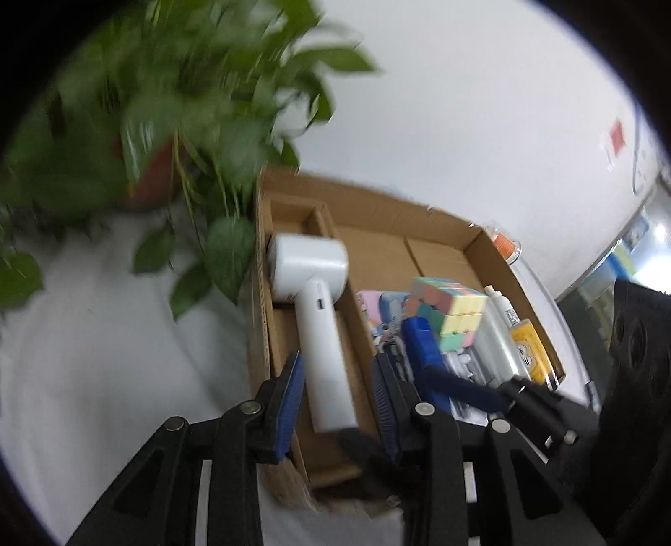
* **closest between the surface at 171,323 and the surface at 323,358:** The surface at 323,358.
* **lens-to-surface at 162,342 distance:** 187 millimeters.
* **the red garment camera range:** Can't see any red garment.
